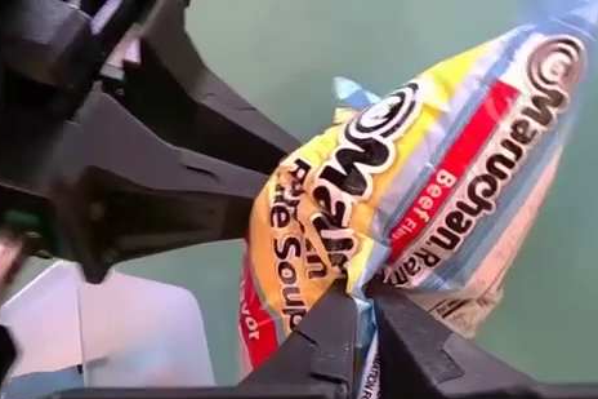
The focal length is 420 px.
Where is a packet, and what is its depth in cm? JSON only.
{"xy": [398, 204], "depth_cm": 9.6}
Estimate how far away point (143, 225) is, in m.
0.12
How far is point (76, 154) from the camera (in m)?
0.10
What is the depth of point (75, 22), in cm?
10.2
